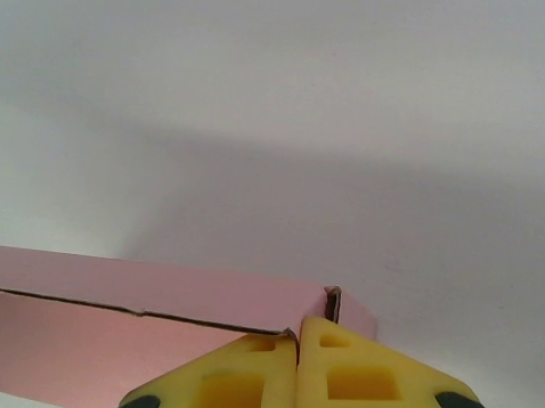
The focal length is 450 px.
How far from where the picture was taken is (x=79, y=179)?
291 mm

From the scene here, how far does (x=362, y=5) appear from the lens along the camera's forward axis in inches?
10.65

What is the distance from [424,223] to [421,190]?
0.017 m

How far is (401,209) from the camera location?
218mm

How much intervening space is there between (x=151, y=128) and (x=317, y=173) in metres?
0.118

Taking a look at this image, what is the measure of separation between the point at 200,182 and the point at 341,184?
83 mm

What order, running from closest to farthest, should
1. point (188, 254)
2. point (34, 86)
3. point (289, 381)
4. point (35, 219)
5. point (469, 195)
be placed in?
point (289, 381) < point (469, 195) < point (188, 254) < point (35, 219) < point (34, 86)

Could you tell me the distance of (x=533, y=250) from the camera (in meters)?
0.193

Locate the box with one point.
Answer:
[94, 313]

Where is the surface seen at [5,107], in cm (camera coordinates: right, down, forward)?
(-20.4, -7.4, 34.1)

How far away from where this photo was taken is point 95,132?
0.989 feet

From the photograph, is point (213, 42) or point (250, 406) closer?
point (250, 406)

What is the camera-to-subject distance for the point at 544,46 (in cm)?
22.3

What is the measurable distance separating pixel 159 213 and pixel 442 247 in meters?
0.156

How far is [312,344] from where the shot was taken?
81mm

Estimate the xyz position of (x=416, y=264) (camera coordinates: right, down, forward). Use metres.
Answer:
(0.067, 0.028, 0.207)

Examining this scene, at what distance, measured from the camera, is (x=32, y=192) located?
11.78 inches
